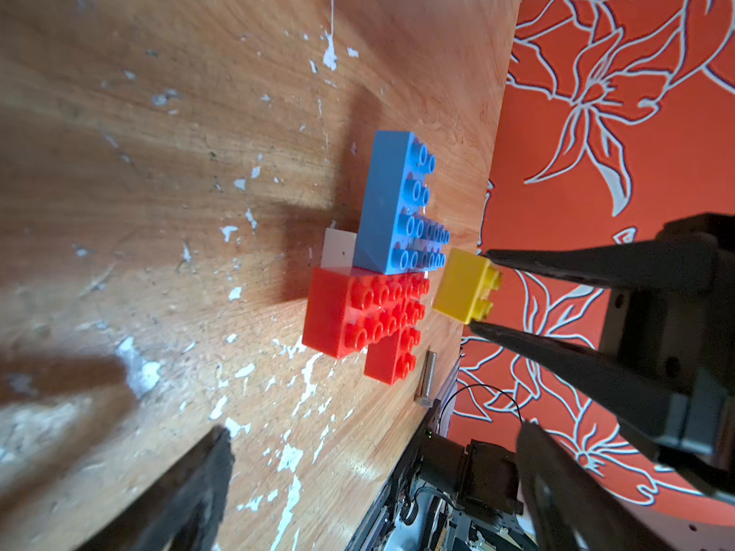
### How far in front of the end effector tip, along its axis, is the blue brick near (399, 242)? Answer in cm. Just the number.
8.2

### Suppose you drive the end effector forward by 6 cm. Would you still come up short of the yellow brick near (470, 278)? True or false?
true

### Relative to the gripper's current aim, how far over and up or down is the yellow brick near (470, 278)? Answer in cm.
right by 5.7 and up by 0.8

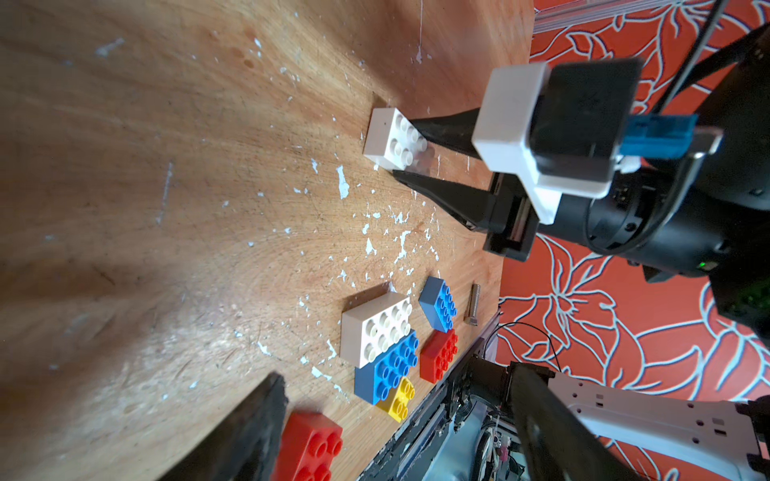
### How far in front of the end effector tip, along its axis, is the yellow brick near (394, 405)? Answer in cm. Just the number.
7.9

### Suppose you drive the end effector forward by 4 cm. Would you still come up short of the white lego brick near (375, 324)? True or false?
true

### Relative to the gripper's current aim, how far over and up or down is the yellow brick near (394, 405)? Answer in cm.
right by 0.4 and down by 13.5

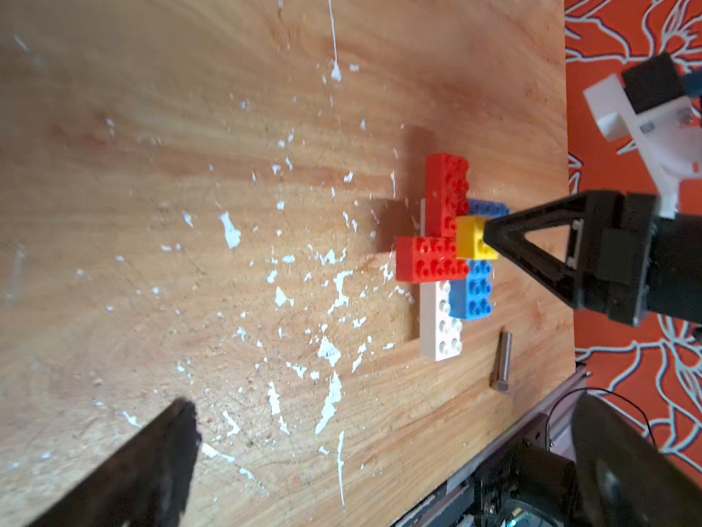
### How far in front of the end effector tip, along its axis, is the white lego brick near (440, 328)? Answer in cm. Just the number.
18.1

### Suppose you drive the end effector forward by 10 cm. Would you still come up short of the blue brick near (470, 292)? True or false?
true

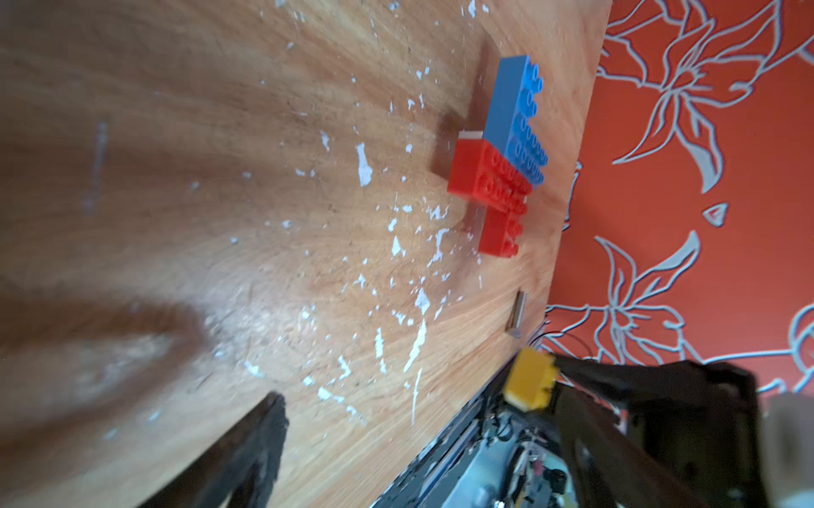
### How far in front of the end effector tip, along its axis, is the blue brick near (518, 83)? Answer in cm. Just the number.
14.9

